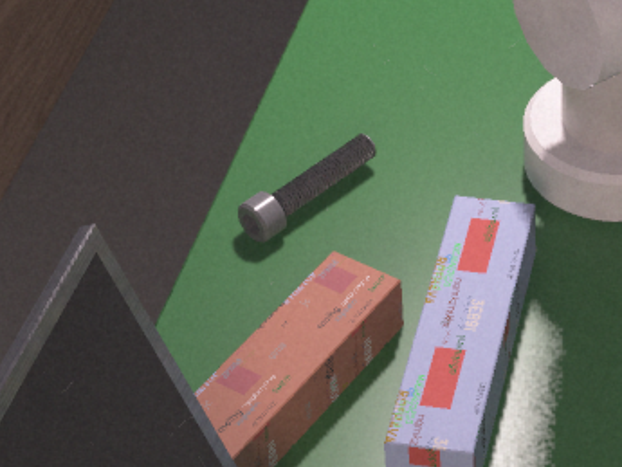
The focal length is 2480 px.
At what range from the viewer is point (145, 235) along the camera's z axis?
2512 millimetres

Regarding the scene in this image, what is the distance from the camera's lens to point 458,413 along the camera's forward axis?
1.226 meters

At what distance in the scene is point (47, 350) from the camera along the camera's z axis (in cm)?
103.8

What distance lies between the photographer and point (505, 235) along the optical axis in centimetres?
131.8

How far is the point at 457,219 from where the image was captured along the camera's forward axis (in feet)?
4.363

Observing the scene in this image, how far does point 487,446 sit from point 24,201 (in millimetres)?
1369

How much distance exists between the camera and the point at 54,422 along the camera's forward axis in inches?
40.85

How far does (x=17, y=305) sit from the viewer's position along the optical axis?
2.450 meters

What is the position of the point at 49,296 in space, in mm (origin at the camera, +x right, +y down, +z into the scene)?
(-109, 26, 1046)

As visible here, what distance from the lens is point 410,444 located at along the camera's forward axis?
1213 millimetres

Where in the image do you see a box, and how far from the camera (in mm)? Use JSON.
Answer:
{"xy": [460, 350], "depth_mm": 1258}

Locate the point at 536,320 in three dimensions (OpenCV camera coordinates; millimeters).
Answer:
(120, 46, 1322)

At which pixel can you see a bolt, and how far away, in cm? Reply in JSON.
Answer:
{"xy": [301, 190], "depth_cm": 138.5}
